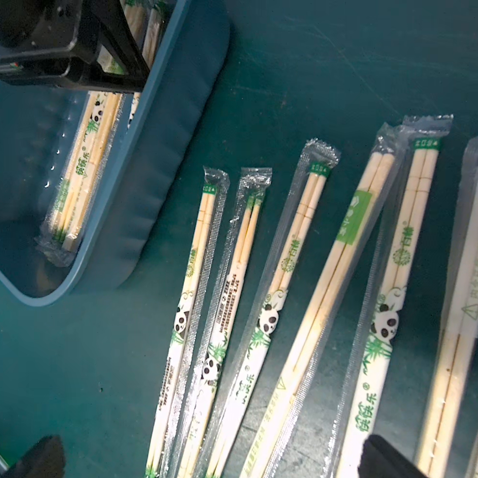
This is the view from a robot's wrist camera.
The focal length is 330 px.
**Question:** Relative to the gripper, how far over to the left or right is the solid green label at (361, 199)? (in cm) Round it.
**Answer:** right 8 cm

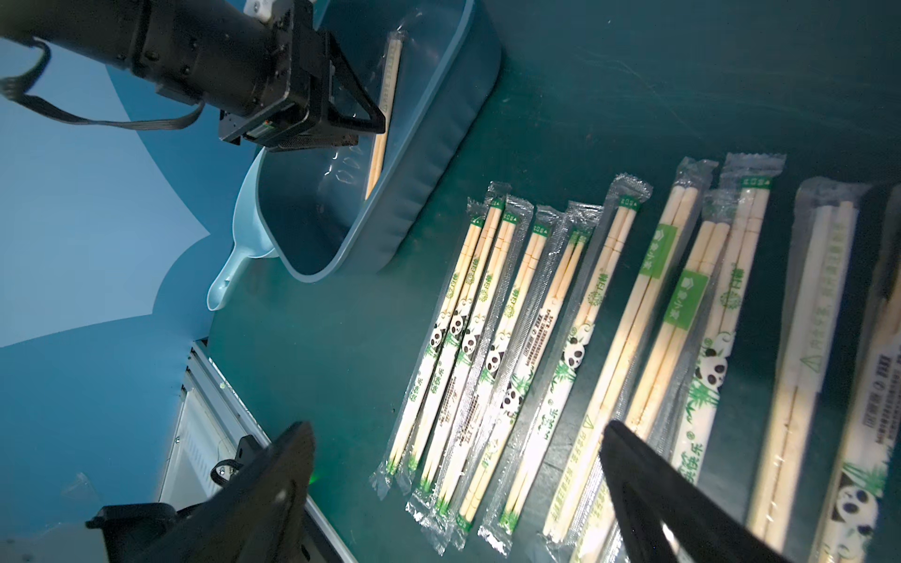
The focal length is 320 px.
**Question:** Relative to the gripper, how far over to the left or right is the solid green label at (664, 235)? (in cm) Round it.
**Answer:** right 12 cm

